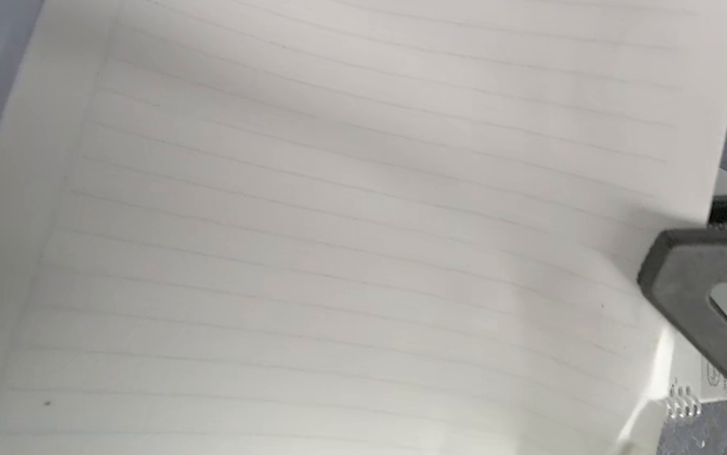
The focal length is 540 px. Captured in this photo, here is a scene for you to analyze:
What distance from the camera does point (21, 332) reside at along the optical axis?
15.2 centimetres

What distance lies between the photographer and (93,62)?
165 millimetres

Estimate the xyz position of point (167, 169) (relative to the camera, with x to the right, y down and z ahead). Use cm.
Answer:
(-4.9, -1.5, 16.9)

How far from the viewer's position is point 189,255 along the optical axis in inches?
6.66

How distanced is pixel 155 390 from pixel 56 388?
0.020 m

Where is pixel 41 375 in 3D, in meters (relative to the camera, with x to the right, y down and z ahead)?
(-0.068, 0.031, 0.152)

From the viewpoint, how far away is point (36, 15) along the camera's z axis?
160mm

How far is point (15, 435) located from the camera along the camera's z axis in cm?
14.9

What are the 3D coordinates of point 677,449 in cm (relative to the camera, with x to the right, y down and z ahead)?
(17.7, 12.1, 27.9)

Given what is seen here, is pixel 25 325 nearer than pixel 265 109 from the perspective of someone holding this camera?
Yes

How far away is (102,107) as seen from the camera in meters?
0.164

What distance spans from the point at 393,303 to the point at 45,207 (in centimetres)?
9.5

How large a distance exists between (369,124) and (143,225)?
2.88 inches

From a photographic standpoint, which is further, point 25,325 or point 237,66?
point 237,66

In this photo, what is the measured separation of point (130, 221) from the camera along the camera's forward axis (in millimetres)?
164

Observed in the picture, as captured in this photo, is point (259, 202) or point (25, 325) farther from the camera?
point (259, 202)

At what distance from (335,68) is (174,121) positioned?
0.052 metres

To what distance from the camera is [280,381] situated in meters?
0.177

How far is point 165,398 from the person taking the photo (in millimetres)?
163

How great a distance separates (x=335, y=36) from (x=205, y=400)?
0.113 metres
